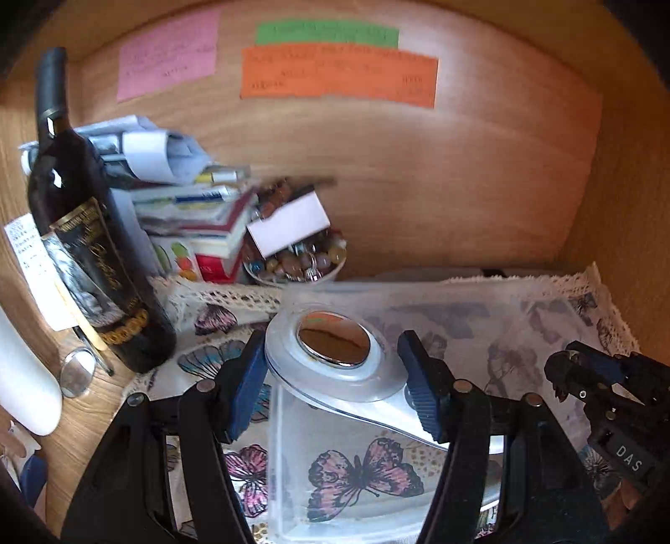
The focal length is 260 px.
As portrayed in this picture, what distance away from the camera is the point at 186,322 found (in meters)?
0.22

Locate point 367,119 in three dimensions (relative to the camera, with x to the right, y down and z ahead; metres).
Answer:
(0.034, -0.158, 0.236)

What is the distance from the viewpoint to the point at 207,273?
212 millimetres

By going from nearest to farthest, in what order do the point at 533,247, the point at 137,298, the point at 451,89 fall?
the point at 137,298 < the point at 451,89 < the point at 533,247

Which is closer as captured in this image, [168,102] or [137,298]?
[137,298]

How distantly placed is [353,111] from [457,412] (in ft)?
0.88

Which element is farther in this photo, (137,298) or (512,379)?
(512,379)

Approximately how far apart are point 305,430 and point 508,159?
1.204 feet

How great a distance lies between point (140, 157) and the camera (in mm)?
135

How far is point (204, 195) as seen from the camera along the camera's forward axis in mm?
179

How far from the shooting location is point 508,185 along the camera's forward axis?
0.900 ft

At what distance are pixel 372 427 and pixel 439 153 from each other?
282 millimetres

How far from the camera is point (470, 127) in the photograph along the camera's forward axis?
0.23 metres

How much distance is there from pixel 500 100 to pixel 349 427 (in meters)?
0.37

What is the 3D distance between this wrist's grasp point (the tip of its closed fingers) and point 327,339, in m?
0.03

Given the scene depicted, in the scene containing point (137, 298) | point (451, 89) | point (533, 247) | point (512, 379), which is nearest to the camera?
point (137, 298)

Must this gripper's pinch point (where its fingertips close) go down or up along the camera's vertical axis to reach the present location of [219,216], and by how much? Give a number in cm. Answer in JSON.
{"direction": "up", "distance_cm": 7.5}

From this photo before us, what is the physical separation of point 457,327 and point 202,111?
360mm

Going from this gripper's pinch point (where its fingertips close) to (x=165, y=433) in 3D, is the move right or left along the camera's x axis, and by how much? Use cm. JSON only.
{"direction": "left", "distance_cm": 5.5}

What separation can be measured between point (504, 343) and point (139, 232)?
0.36 m

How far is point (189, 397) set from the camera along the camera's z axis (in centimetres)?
6.4

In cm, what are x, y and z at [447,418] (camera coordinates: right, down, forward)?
(3.5, 4.6, 6.5)

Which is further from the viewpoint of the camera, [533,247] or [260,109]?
[533,247]

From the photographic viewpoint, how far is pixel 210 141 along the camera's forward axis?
9.40 inches

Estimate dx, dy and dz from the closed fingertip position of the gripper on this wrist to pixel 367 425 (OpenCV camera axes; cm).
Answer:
(2.4, 7.8, 3.2)

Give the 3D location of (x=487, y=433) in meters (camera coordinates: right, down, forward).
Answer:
(0.041, 0.044, 0.050)

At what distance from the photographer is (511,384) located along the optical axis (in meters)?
0.18
